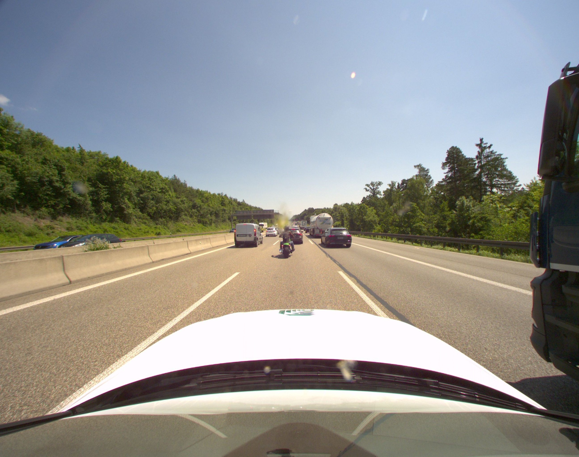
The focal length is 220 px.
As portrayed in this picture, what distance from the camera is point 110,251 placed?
7801 millimetres

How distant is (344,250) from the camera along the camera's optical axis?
13.9m

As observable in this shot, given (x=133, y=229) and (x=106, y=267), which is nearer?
(x=106, y=267)

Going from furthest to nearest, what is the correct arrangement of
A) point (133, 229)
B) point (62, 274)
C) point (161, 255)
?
point (133, 229)
point (161, 255)
point (62, 274)

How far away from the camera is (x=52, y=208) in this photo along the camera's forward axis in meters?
33.9

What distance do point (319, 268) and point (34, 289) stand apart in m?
7.90

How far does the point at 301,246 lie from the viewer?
17.3 m

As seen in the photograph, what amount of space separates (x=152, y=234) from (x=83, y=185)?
550 inches

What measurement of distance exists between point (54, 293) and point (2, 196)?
33.9 metres

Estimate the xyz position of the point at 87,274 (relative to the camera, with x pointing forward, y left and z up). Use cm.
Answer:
(676, 642, -146)

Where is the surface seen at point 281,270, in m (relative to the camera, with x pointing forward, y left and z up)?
(7.71, 0.42, -1.51)

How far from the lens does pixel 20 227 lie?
25972mm

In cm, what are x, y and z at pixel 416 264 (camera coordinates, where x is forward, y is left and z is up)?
(850, -484, -144)

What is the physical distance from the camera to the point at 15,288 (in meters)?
5.06

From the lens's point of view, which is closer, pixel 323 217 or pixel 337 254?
pixel 337 254

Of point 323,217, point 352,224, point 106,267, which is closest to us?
point 106,267

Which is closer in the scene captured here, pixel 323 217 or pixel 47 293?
pixel 47 293

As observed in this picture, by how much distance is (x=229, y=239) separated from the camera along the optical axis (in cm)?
2152

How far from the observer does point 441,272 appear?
7018 mm

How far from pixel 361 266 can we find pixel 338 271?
1.38 metres

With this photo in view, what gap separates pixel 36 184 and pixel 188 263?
130ft

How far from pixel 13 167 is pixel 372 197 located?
8071 centimetres

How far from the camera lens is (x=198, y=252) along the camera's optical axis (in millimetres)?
14020
